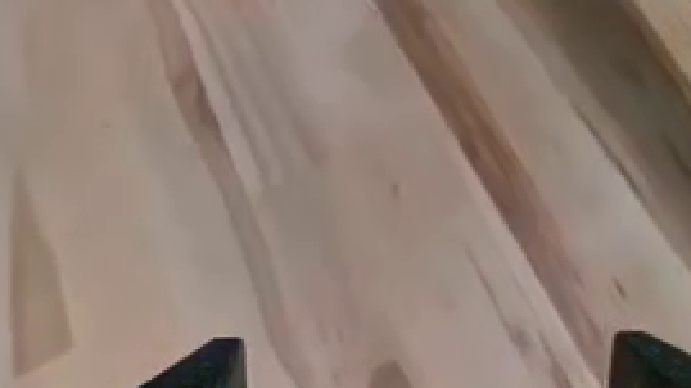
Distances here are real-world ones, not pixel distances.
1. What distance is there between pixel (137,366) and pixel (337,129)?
Straight line: 0.13 metres.
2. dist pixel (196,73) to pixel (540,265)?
Close to 0.19 metres.
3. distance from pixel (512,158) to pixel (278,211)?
approx 0.10 metres
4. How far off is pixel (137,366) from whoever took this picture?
About 0.33 metres from the camera.
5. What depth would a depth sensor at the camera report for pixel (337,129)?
0.35 metres or so.
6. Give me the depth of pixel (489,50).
0.34 metres, roughly.
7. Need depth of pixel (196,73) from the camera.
Pixel (196,73) sits about 0.40 metres away.
